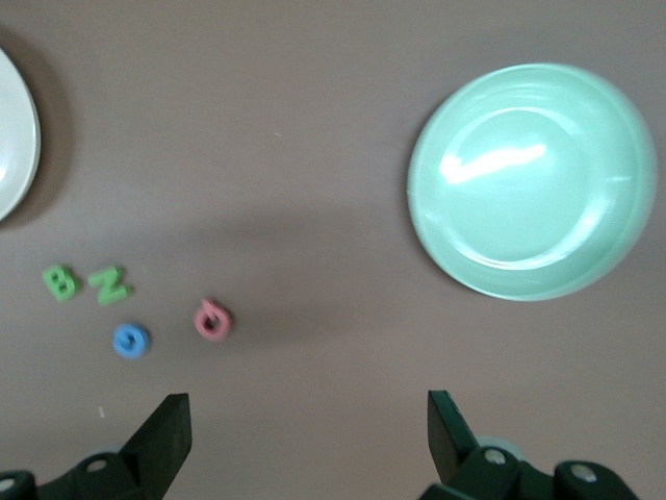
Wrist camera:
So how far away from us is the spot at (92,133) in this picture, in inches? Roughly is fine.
15 in
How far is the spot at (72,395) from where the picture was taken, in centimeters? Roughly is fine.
42 cm
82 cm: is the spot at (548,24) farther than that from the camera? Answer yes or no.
No
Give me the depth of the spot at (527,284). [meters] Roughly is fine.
0.36 m
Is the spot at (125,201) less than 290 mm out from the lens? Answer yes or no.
No
